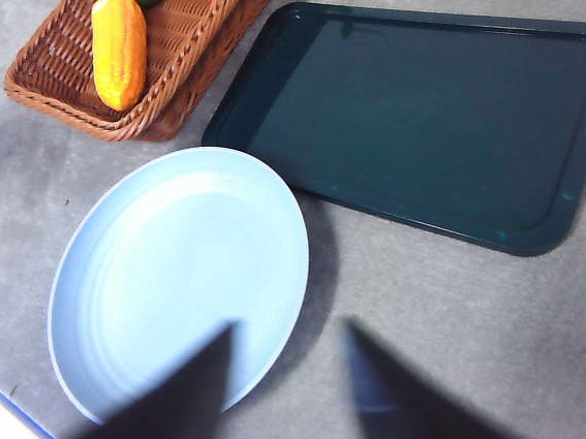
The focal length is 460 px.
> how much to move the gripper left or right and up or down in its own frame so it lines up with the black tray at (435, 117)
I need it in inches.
3.9 in right, then 0.9 in up
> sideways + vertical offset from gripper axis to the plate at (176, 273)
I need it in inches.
3.3 in left, then 3.6 in down
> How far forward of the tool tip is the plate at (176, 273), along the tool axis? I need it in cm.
around 20.5 cm
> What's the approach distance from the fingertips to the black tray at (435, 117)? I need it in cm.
around 21.5 cm
